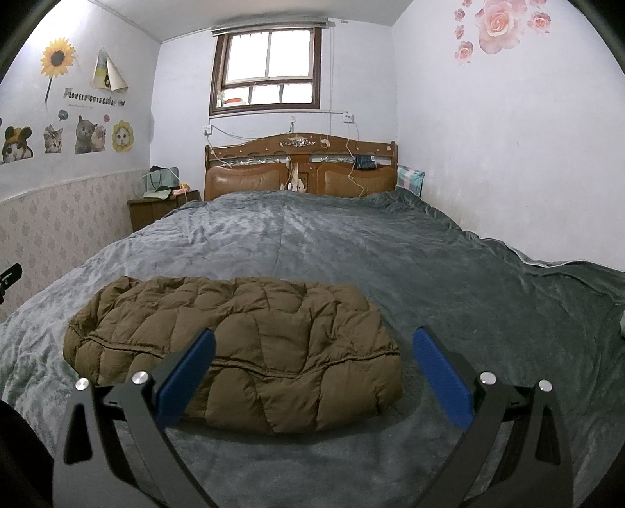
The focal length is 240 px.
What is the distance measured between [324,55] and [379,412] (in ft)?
8.79

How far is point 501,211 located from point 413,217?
0.57 m

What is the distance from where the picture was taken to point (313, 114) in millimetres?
2027

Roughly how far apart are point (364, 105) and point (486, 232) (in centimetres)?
172.8

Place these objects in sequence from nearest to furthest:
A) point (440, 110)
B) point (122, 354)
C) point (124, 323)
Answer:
point (122, 354) < point (124, 323) < point (440, 110)

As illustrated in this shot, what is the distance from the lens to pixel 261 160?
83.65 inches

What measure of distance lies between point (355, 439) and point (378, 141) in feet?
7.89

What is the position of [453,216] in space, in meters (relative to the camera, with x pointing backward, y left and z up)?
(-1.307, -0.871, 0.244)

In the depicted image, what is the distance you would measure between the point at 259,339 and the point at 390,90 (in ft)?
8.36

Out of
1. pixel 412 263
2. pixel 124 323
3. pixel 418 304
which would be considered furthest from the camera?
pixel 412 263

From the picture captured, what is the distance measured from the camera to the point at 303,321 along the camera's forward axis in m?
0.33

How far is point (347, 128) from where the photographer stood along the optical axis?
2082mm

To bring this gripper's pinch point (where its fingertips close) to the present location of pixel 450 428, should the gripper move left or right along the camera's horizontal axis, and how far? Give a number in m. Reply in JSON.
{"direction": "right", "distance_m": 0.182}

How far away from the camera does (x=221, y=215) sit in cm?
142.1

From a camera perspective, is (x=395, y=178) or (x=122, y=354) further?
(x=395, y=178)

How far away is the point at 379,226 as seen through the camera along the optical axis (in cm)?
120.4

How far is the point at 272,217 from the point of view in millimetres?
1416

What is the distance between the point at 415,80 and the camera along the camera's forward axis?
58.21 inches

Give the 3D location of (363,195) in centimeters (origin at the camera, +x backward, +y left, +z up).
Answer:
(-206.0, -43.8, 53.4)

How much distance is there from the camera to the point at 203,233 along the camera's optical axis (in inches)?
42.51

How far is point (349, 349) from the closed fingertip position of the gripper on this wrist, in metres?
0.18

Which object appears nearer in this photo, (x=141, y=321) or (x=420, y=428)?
(x=420, y=428)

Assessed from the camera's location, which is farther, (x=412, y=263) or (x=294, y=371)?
(x=412, y=263)

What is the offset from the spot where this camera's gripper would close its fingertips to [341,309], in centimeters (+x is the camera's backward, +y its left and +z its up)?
(-22.6, -4.2, -4.5)

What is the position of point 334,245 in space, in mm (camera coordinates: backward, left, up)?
(-952, -84, 42)

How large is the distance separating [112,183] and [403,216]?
2.37 meters

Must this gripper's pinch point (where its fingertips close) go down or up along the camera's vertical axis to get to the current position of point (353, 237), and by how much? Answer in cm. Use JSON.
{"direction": "up", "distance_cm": 11.4}
